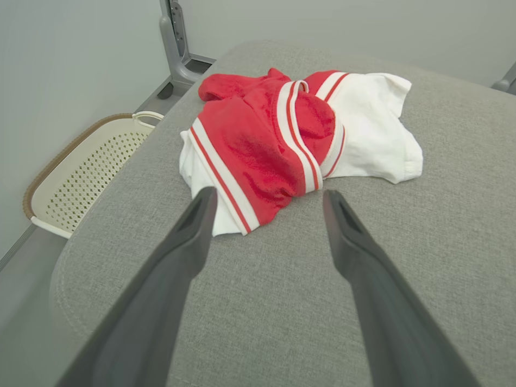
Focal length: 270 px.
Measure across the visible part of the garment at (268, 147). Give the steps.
Real span: about 21.9 cm
Opposite edges: (179, 162), (403, 126)
Apparent span = sqrt((403 - 179)^2 + (162 - 126)^2) = 227 px
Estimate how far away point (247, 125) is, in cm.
22.0
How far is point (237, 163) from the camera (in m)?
0.22
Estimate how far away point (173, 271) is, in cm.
7.1
